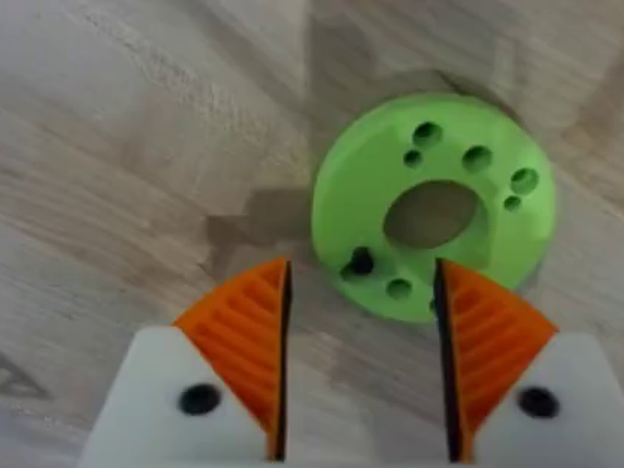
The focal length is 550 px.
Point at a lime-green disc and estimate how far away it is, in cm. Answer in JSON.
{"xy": [436, 137], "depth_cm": 18.0}
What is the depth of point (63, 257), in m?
0.213
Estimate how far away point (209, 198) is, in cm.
20.4
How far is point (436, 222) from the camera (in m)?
0.213
